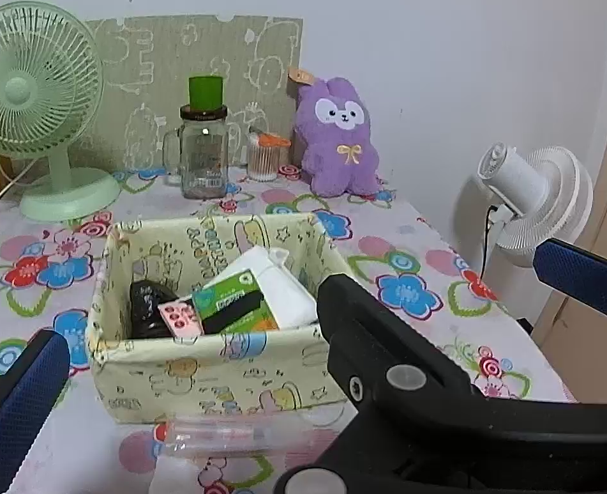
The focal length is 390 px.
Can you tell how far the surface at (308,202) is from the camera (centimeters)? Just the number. 63
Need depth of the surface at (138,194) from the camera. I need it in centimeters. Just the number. 60
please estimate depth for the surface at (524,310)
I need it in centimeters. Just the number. 138
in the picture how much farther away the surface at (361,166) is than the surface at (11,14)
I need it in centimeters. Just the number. 34
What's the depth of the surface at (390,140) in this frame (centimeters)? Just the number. 81
